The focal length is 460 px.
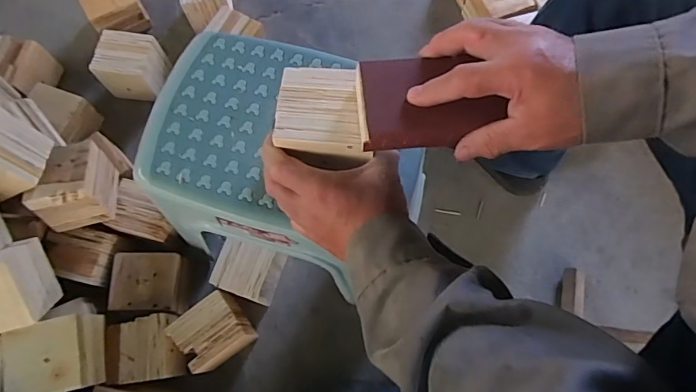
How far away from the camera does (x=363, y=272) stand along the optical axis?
37.6cm

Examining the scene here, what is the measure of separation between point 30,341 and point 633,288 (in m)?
0.897

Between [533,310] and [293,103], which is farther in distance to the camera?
[293,103]

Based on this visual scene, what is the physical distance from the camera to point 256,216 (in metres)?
0.483

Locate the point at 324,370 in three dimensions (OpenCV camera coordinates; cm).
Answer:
(-3.7, 27.2, 71.4)

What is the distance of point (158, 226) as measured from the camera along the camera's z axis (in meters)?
0.710

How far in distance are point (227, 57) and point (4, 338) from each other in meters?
0.465

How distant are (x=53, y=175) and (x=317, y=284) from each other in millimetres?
420

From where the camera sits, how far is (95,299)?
69.7cm

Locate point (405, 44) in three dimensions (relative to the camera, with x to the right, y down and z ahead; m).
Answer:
(0.113, -0.298, 0.904)

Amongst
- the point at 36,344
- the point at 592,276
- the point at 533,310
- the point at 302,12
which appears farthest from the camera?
the point at 302,12

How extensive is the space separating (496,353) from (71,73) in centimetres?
95.1

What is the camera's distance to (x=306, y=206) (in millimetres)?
415

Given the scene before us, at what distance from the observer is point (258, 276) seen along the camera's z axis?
67.7cm

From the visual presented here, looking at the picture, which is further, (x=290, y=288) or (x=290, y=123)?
(x=290, y=288)

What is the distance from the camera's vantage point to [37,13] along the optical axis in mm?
982

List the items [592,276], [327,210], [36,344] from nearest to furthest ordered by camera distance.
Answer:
[327,210] < [36,344] < [592,276]

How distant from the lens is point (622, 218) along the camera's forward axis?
0.790 metres

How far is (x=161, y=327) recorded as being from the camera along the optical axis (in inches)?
25.90

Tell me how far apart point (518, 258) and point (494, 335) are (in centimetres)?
52.1

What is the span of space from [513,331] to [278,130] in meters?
0.250

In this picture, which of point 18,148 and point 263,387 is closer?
point 18,148

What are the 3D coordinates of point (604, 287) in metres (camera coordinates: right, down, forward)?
(0.422, 0.150, 0.755)
